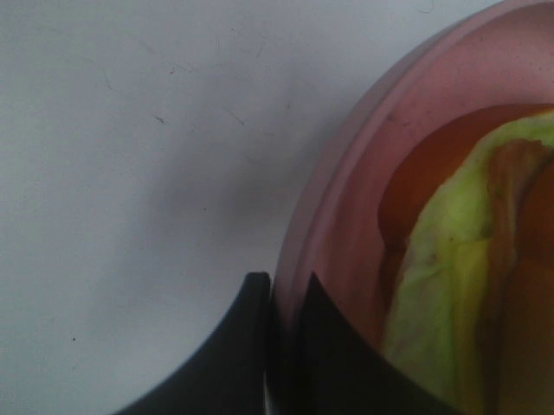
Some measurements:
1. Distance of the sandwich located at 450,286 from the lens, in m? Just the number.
0.120
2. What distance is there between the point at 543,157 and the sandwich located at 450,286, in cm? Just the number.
4.4
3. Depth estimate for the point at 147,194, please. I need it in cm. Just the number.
23.1
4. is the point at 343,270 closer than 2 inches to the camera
No.
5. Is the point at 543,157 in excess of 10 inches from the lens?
No.
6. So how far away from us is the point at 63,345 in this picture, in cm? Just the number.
21.9
